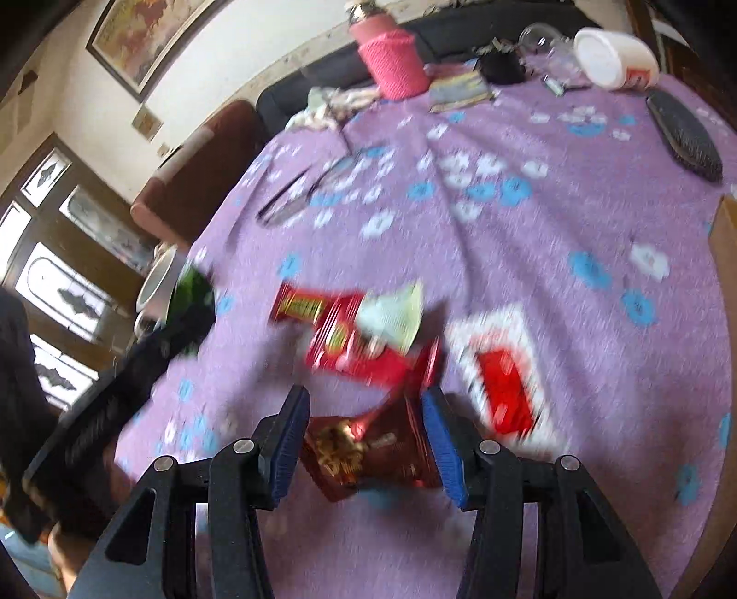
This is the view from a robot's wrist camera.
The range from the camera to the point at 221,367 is 22.0 centimetres.
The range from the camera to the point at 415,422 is 11.1 centimetres.
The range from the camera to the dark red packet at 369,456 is 10.5 centimetres.
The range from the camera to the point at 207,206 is 115.5 centimetres.
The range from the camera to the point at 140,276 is 219.1 centimetres.
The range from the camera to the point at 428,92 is 30.6 centimetres.
